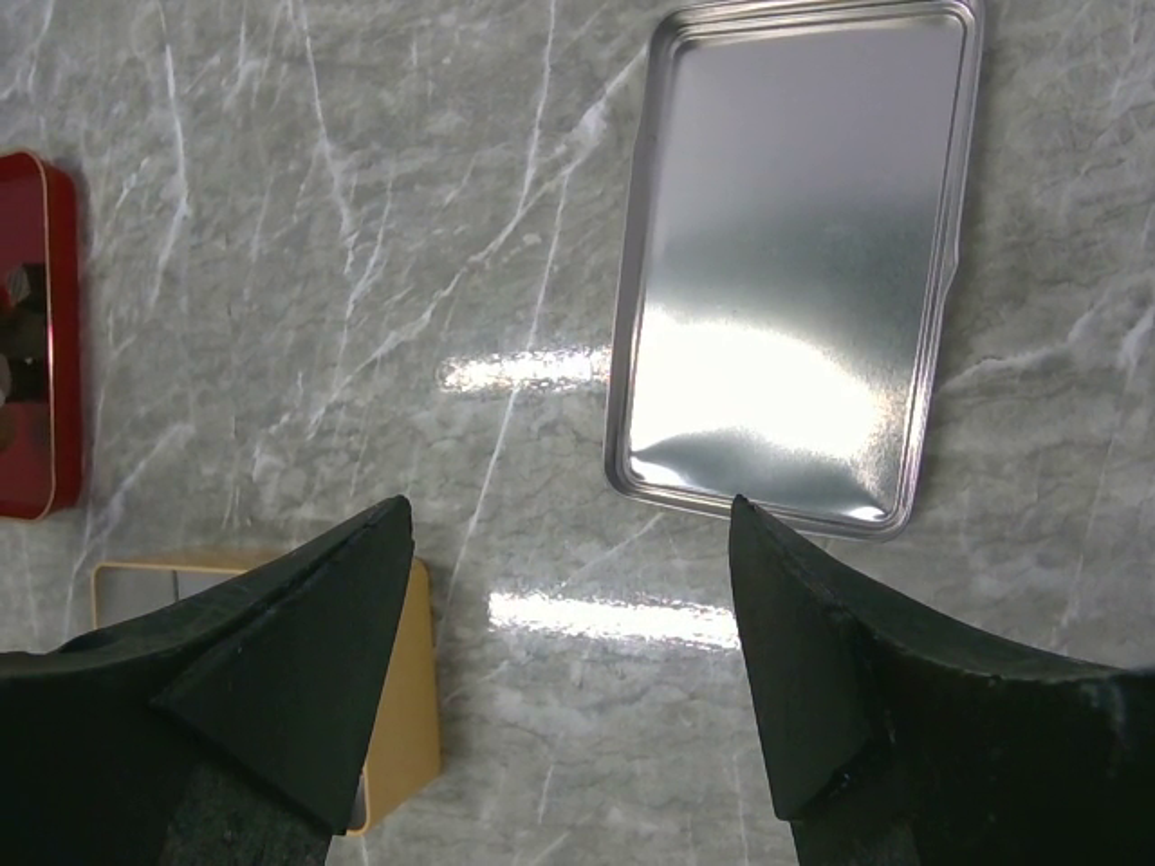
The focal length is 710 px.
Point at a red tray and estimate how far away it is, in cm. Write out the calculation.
Position in the image: (42, 437)
Endpoints: (41, 161), (41, 516)
Size in the image = 516 - 161 = 355 px
Actual size ≈ 23.3 cm
Depth = focal length · actual size / size in the image = 710 · 23.3 / 355 = 46.6 cm
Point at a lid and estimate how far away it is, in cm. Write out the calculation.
Position in the image: (803, 139)
Endpoints: (627, 235), (953, 272)
Size in the image = √((953 - 627)² + (272 - 235)²) = 328 px
Actual size ≈ 12.4 cm
Depth = focal length · actual size / size in the image = 710 · 12.4 / 328 = 26.8 cm
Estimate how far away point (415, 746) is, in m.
0.331
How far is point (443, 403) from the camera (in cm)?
34.1
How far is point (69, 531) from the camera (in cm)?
47.3
